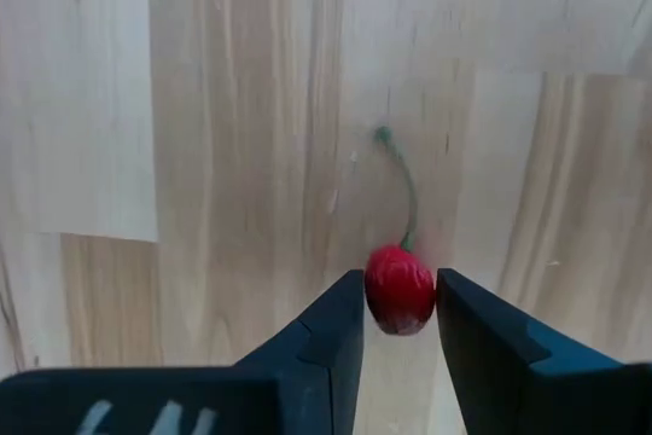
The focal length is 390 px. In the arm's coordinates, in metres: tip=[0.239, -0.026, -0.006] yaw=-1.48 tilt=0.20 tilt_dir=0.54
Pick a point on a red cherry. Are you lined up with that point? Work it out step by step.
Red cherry: at (399, 290)
Going straight down, the gripper lands at: (402, 285)
Offset right in the image ≈ -0.001 m
Offset up in the image ≈ 0.001 m
Image right, in the arm's axes = (cos(yaw), sin(yaw)) = (cos(-1.48), sin(-1.48)) = (0.091, -0.996)
Image up, in the arm's axes = (-sin(yaw), cos(yaw)) = (0.996, 0.091)
Move = offset right × image right + offset up × image up = -0.001 × (0.091, -0.996) + 0.001 × (0.996, 0.091) = (0.001, 0.001) m
New position = tip + move = (0.239, -0.026) + (0.001, 0.001) = (0.240, -0.025) m
Distance to move = √(0.001² + 0.001²) = 0.001 m
Lined up (within 0.02 m)? 0.001 < 0.02, so yes
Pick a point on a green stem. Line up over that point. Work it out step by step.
Green stem: at (412, 209)
Going straight down, the gripper lands at: (402, 285)
Offset right in the image ≈ 0.003 m
Offset up in the image ≈ 0.020 m
Image right, in the arm's axes = (cos(yaw), sin(yaw)) = (cos(-1.48), sin(-1.48)) = (0.091, -0.996)
Image up, in the arm's axes = (-sin(yaw), cos(yaw)) = (0.996, 0.091)
Move = offset right × image right + offset up × image up = 0.003 × (0.091, -0.996) + 0.020 × (0.996, 0.091) = (0.020, -0.001) m
New position = tip + move = (0.239, -0.026) + (0.020, -0.001) = (0.259, -0.027) m
Distance to move = √(0.020² + (-0.001)²) = 0.02002 m
Lined up before moving (within 0.02 m)? 0.02002 ≥ 0.02, so no
